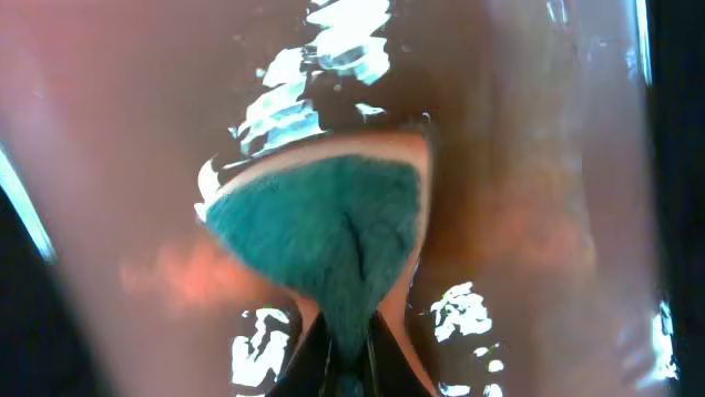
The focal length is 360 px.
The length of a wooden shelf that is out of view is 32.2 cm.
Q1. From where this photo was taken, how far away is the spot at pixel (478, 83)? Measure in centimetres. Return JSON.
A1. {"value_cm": 9.3}

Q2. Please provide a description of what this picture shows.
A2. A close, blurry view shows a teal, soft-looking item with an orange-brown edge at the dark tips of a gripper, against a shiny brownish surface with bright reflections.

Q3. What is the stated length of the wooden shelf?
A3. 32.2 cm

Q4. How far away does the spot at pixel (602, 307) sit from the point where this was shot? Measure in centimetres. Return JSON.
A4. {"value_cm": 10.9}

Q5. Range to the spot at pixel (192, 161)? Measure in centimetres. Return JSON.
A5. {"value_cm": 10.1}

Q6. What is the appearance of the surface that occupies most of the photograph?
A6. Glossy, brownish and reflective

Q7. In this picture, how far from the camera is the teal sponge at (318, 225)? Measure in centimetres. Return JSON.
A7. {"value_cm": 8.7}

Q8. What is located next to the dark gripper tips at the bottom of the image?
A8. The teal, soft-looking item

